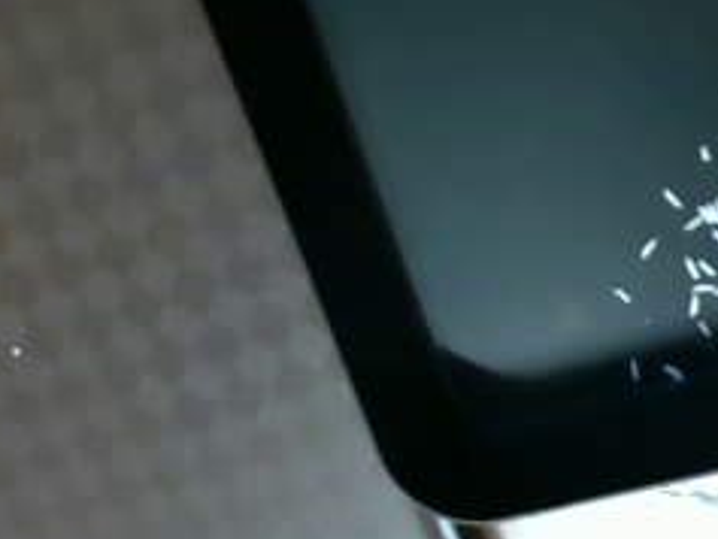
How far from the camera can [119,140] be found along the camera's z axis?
0.300 metres

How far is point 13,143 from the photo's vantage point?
310 millimetres

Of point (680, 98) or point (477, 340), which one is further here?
point (477, 340)

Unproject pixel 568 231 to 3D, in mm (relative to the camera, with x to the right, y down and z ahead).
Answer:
(58, -10, 267)

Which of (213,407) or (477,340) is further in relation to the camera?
(213,407)

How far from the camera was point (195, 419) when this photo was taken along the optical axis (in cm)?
31.9

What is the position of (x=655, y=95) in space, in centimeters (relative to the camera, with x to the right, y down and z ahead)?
(7.8, -4.6, 24.9)

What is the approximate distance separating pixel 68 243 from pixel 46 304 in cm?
2.1

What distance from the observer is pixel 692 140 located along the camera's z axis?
249mm

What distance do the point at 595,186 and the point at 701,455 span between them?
78mm

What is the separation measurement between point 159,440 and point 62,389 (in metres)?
0.033

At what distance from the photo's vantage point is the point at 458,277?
280 mm

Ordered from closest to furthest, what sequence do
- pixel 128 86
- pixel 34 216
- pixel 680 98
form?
1. pixel 680 98
2. pixel 128 86
3. pixel 34 216

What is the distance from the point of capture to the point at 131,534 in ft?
1.109

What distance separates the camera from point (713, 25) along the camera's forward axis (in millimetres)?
239

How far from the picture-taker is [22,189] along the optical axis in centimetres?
31.4

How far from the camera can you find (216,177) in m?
0.294

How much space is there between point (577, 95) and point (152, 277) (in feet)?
0.447

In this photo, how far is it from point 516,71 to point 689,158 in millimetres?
51

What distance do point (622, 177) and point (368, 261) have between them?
0.241 ft

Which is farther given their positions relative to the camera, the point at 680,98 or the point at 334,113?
the point at 334,113

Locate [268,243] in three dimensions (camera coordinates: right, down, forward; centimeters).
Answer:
(-2.4, -0.7, 29.5)

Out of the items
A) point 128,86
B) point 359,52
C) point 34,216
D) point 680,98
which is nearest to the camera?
point 680,98
